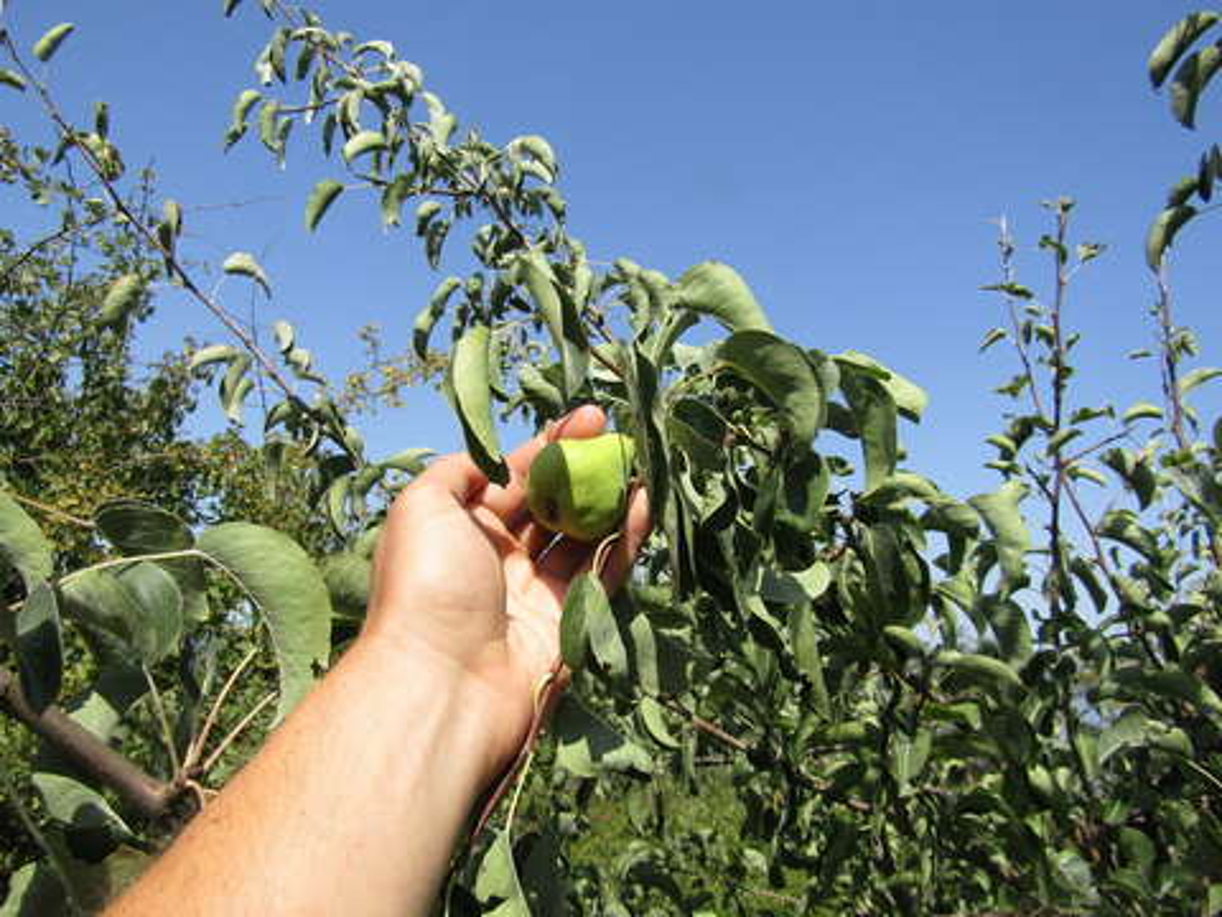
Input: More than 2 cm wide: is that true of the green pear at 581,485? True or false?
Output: true
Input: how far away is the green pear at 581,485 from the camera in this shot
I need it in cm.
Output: About 54.6 cm.
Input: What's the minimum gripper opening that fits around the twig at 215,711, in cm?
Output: About 0.3 cm, judging by the image.
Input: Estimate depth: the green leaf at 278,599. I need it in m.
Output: It's roughly 0.470 m from the lens.
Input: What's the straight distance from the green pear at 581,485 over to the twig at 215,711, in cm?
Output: That's roughly 18.0 cm.
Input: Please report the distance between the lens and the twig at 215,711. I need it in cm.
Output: The twig at 215,711 sits about 54.7 cm away.
